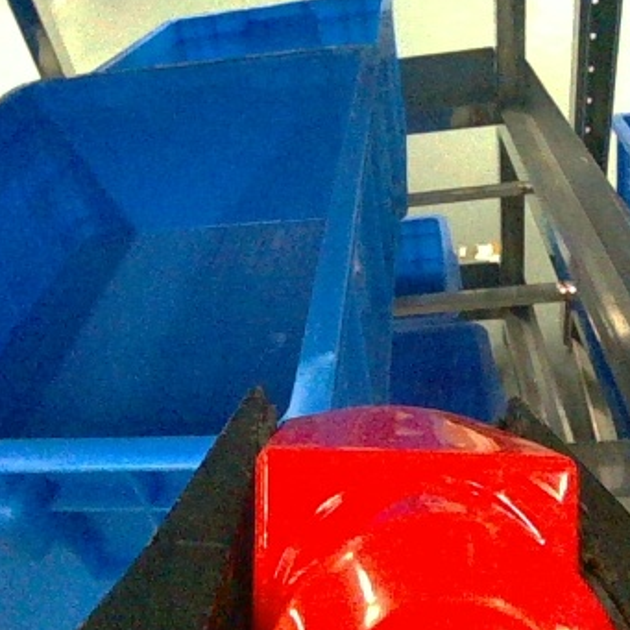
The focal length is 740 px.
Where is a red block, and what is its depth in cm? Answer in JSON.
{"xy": [418, 531], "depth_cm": 6.6}
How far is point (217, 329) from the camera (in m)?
0.587
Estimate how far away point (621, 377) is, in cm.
50.4
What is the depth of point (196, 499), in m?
0.073
